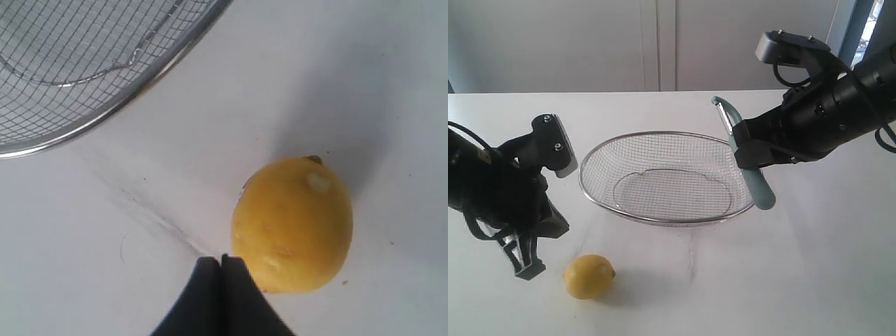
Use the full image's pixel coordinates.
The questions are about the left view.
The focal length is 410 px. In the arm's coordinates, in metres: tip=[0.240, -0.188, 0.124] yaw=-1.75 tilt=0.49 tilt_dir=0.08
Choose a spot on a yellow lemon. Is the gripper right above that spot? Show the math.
Yellow lemon: pixel (292, 224)
Going straight down, the gripper lands at: (243, 256)
Offset right in the picture ~ 0.024 m
Offset up in the picture ~ 0.019 m
Picture right, in the arm's axes = (cos(yaw), sin(yaw)) = (cos(-1.75), sin(-1.75)) = (-0.178, -0.984)
Picture up, in the arm's axes = (-sin(yaw), cos(yaw)) = (0.984, -0.178)
Move = offset right * picture right + offset up * picture up = 0.024 * (-0.178, -0.984) + 0.019 * (0.984, -0.178) = (0.014, -0.027) m
Goal = tip + move = (0.240, -0.188) + (0.014, -0.027) = (0.254, -0.215) m
Length of the move = sqrt(0.014**2 + (-0.027)**2) = 0.030 m
Lined up (within 0.02 m)? 0.030 >= 0.02, so no
